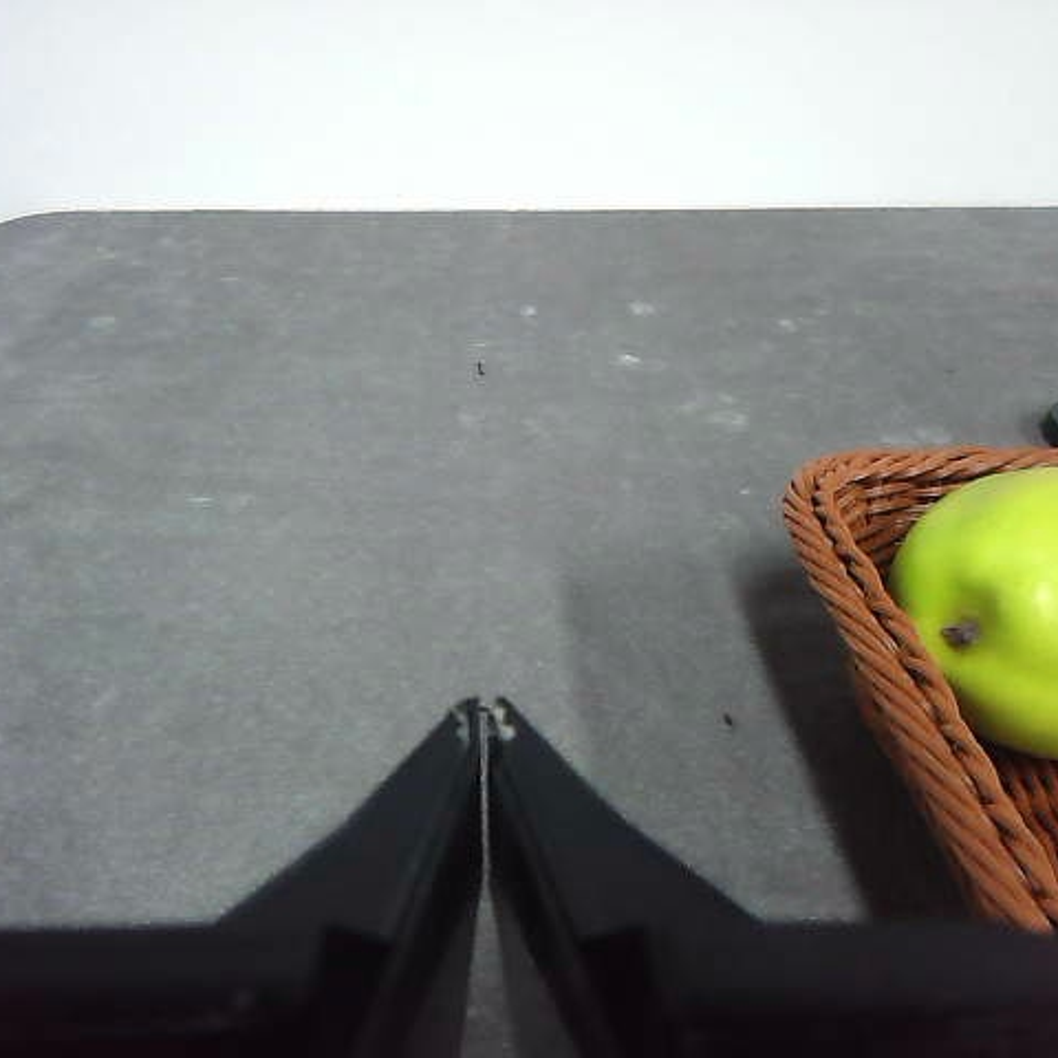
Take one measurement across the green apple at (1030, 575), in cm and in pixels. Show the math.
True size ≈ 7.0 cm
Edge pixels: (1030, 470), (1030, 752)
Apparent size = 752 - 470 = 282 px
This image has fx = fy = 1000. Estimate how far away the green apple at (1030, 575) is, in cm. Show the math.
Depth = focal length · true size / apparent size = 1000 · 7.0 / 282 = 24.8 cm
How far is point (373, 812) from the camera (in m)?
0.098
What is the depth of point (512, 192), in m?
0.725
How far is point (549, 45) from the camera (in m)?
0.671
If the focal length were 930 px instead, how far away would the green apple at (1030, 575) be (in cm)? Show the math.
Depth = focal length · true size / apparent size = 930 · 7.0 / 282 = 23.1 cm
